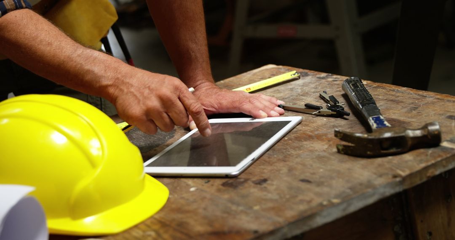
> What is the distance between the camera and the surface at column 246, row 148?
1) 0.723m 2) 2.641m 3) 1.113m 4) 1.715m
3
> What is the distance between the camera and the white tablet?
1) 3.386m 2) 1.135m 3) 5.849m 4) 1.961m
2
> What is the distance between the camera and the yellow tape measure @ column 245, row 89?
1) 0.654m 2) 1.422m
2
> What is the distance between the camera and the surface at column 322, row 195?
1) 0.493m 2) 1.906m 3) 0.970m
3
